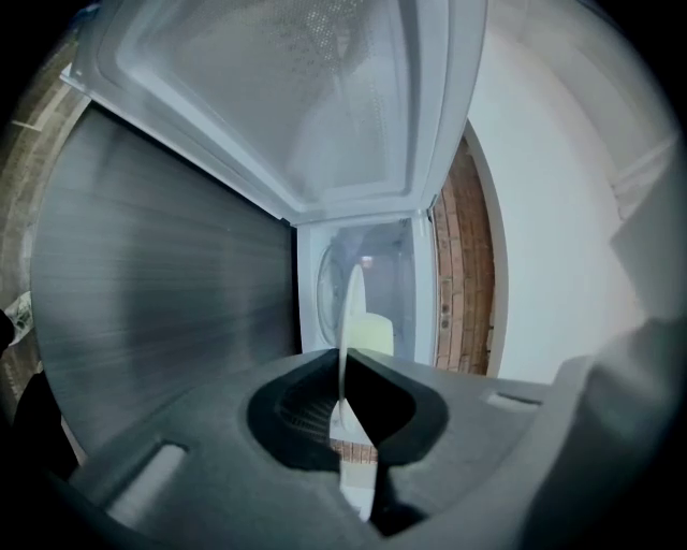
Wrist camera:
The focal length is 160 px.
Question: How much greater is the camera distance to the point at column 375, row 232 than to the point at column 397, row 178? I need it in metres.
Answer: I'd say 0.266 m.

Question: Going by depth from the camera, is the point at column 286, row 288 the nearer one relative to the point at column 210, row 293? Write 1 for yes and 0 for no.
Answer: 0

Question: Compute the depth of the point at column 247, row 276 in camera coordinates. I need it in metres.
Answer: About 0.211 m.

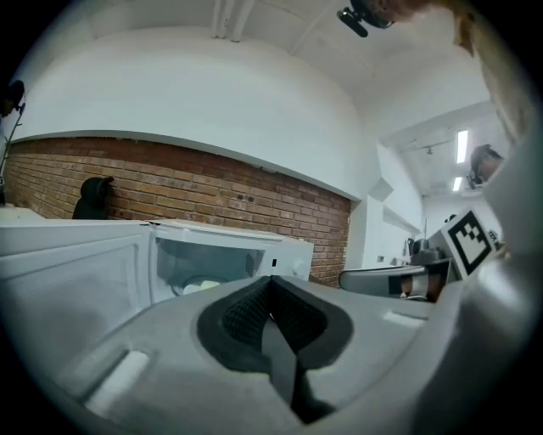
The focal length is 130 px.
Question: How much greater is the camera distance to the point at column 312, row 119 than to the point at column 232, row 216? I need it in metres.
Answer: I'd say 0.130 m.

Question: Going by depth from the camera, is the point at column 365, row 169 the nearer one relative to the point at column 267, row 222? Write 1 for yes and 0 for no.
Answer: 0

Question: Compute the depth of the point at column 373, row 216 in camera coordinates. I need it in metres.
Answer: About 1.133 m.

